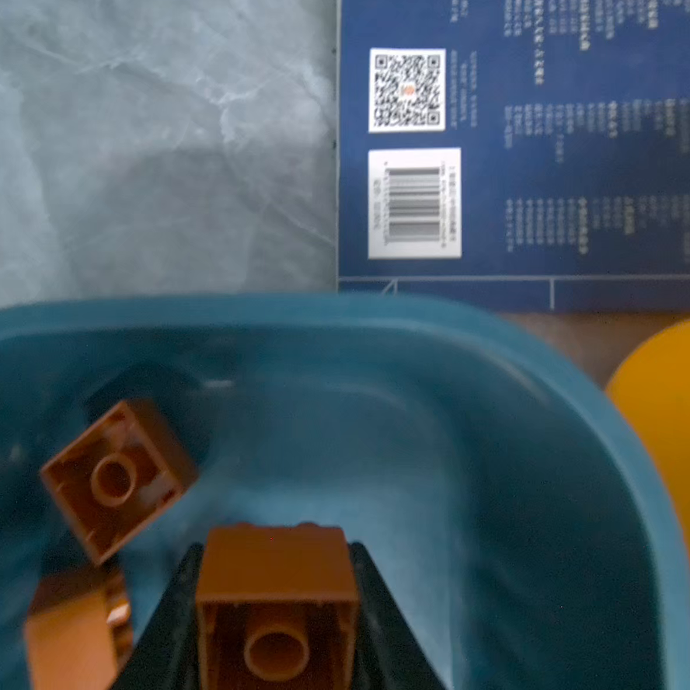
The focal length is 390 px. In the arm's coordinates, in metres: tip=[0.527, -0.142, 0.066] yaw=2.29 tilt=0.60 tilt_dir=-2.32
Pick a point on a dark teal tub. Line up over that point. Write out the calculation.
Dark teal tub: at (227, 312)
Spot straight below the gripper: (296, 516)
Error right in the picture ≈ -0.008 m
Error up in the picture ≈ 0.053 m
Picture right, in the arm's axes = (cos(yaw), sin(yaw)) = (cos(2.29), sin(2.29)) = (-0.659, 0.752)
Picture up, in the arm's axes = (-sin(yaw), cos(yaw)) = (-0.752, -0.659)
Move = error right × picture right + error up × picture up = -0.008 × (-0.659, 0.752) + 0.053 × (-0.752, -0.659) = (-0.035, -0.041) m
Goal = tip + move = (0.527, -0.142) + (-0.035, -0.041) = (0.492, -0.183) m
Distance to move = √((-0.035)² + (-0.041)²) = 0.054 m
Lined up already (within 0.02 m)? 0.054 ≥ 0.02, so no
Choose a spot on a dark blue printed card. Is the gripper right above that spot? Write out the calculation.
Dark blue printed card: at (592, 142)
Spot straight below the gripper: (296, 516)
Error right in the picture ≈ 0.096 m
Error up in the picture ≈ 0.111 m
Picture right, in the arm's axes = (cos(yaw), sin(yaw)) = (cos(2.29), sin(2.29)) = (-0.659, 0.752)
Picture up, in the arm's axes = (-sin(yaw), cos(yaw)) = (-0.752, -0.659)
Move = error right × picture right + error up × picture up = 0.096 × (-0.659, 0.752) + 0.111 × (-0.752, -0.659) = (-0.147, -0.001) m
Goal = tip + move = (0.527, -0.142) + (-0.147, -0.001) = (0.380, -0.143) m
Distance to move = √((-0.147)² + (-0.001)²) = 0.147 m
Lined up (within 0.02 m)? 0.147 ≥ 0.02, so no
